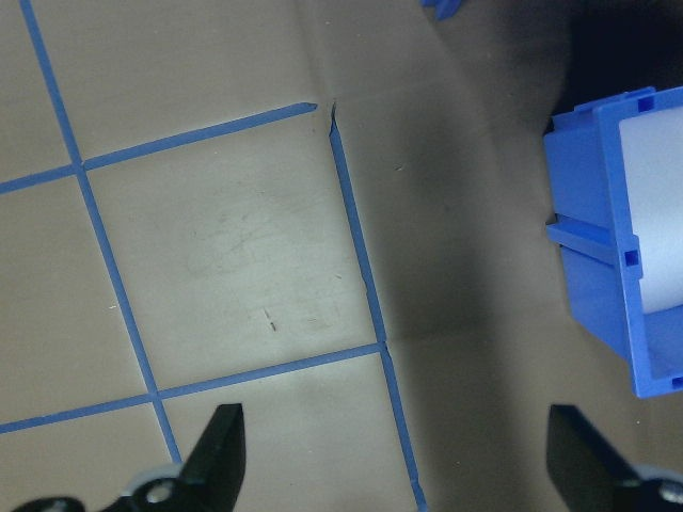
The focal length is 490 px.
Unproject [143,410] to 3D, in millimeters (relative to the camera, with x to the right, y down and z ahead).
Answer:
(-210, 159, 511)

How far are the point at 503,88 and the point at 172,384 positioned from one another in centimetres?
42.7

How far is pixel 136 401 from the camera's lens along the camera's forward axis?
50.9 centimetres

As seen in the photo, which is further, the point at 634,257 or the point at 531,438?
the point at 531,438

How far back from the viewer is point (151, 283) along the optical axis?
1.584 ft

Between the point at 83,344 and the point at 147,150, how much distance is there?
207 mm

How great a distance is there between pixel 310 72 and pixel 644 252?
0.331 m

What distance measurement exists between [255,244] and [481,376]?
0.841 ft

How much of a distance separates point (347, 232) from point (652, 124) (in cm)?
27.3

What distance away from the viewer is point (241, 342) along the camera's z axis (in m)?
0.492

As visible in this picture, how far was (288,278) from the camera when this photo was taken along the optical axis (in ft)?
1.563

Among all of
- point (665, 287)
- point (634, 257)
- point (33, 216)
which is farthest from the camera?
point (33, 216)

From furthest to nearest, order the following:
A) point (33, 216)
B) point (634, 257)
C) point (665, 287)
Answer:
point (33, 216) > point (665, 287) > point (634, 257)

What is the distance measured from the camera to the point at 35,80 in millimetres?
448

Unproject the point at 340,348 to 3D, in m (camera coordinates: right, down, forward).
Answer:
(-0.005, 0.091, 0.489)

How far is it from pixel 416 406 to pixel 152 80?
0.400 metres

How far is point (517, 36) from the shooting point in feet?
1.394

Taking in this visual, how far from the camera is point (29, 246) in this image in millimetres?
480

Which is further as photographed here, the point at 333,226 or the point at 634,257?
the point at 333,226

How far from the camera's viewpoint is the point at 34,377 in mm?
508

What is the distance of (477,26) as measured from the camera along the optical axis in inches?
16.71

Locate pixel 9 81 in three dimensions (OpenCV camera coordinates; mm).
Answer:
(-308, -160, 449)
